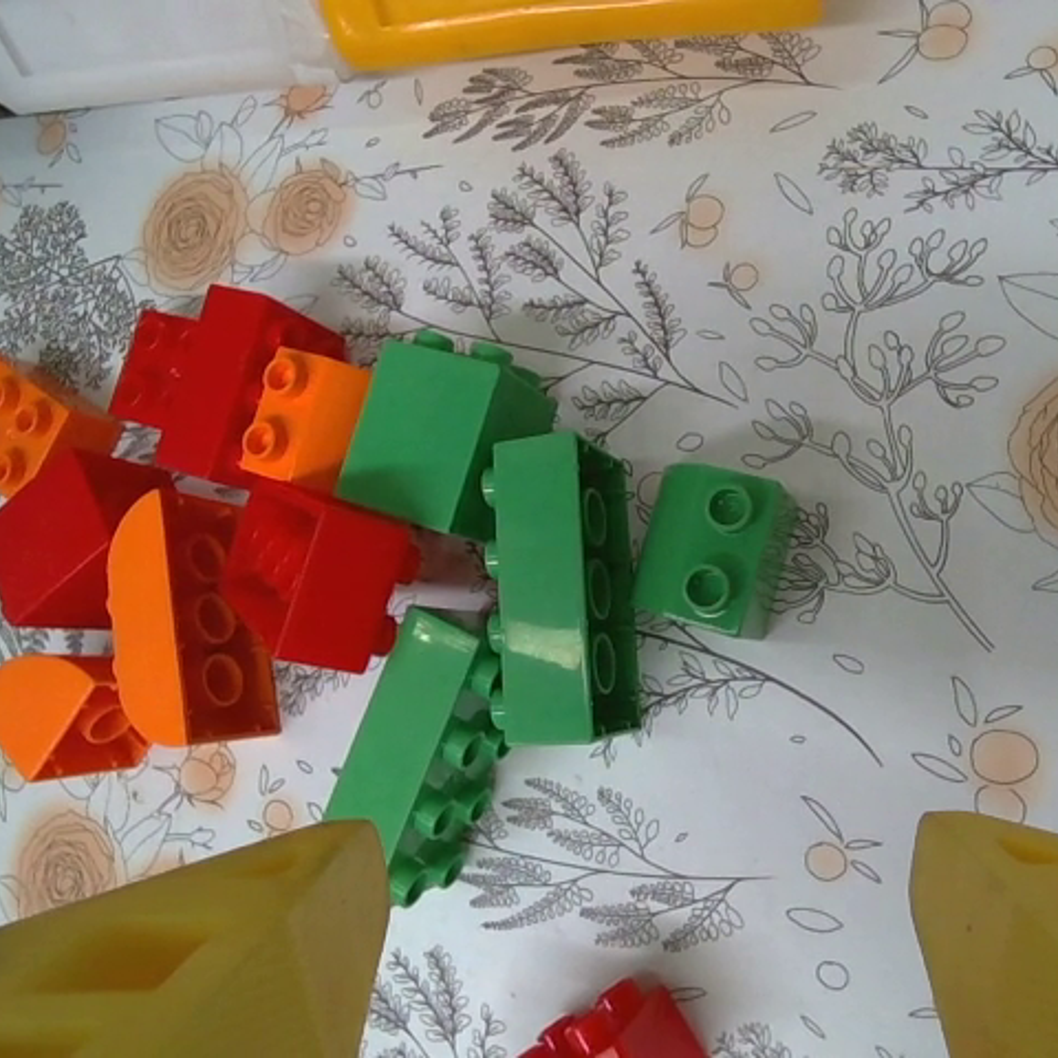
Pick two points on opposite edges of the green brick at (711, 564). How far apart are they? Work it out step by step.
Actual span ≈ 3.1 cm
Opposite edges: (695, 625), (736, 472)
Span in the image = √((736 − 695)² + (625 − 472)²) = 158 px
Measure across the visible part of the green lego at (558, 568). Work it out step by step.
Actual span ≈ 6.2 cm
Opposite edges: (551, 435), (568, 743)
Span in the image = √((568 − 551)² + (743 − 435)²) = 308 px
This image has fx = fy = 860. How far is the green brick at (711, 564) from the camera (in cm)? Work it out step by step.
Depth = focal length × actual span / span in the image = 860 × 3.1 / 158 = 16.9 cm
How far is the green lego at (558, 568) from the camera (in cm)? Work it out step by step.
Depth = focal length × actual span / span in the image = 860 × 6.2 / 308 = 17.3 cm
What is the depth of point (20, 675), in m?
0.216
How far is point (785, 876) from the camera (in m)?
0.183
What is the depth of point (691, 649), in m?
0.196
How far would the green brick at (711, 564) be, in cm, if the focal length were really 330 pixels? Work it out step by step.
Depth = focal length × actual span / span in the image = 330 × 3.1 / 158 = 6.5 cm
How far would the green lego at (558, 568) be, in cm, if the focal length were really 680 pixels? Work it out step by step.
Depth = focal length × actual span / span in the image = 680 × 6.2 / 308 = 13.7 cm
